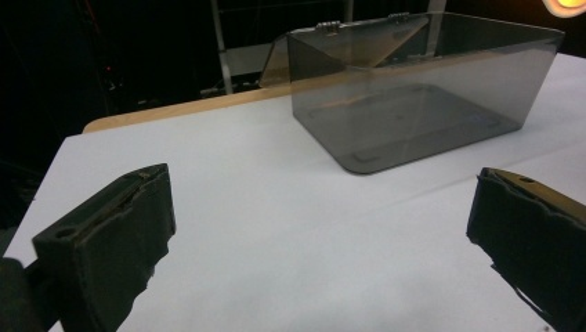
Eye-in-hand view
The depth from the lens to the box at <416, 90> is 24.4 cm.
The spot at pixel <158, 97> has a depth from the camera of 171.8 cm.
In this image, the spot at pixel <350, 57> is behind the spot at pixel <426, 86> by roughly 14.7 cm.
